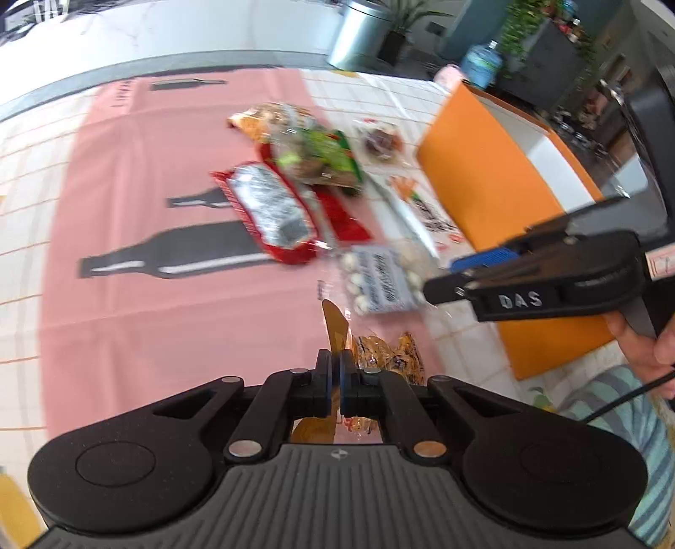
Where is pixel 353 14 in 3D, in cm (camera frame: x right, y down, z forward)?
(7.5, -131.4, 112.5)

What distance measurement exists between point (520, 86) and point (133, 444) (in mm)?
3225

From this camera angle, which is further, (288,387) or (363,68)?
(363,68)

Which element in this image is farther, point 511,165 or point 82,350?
point 511,165

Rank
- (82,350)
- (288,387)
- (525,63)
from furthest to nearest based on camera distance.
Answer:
1. (525,63)
2. (82,350)
3. (288,387)

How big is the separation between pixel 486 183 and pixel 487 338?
149mm

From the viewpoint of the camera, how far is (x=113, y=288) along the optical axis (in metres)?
0.183

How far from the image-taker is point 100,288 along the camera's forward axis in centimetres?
17.9

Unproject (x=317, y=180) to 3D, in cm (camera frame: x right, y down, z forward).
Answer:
(-1.6, -7.7, 23.0)

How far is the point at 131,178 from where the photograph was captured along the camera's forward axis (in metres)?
0.228

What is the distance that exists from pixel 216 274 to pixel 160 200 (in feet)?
0.292

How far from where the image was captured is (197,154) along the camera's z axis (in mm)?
263

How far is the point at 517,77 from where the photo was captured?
6.479 feet

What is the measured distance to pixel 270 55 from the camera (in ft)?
4.177

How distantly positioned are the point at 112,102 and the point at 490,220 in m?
0.455

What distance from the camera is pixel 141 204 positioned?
0.723 ft

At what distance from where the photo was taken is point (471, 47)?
5.794 feet

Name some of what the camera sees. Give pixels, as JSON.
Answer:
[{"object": "gold-orange snack packet", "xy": [388, 355]}]
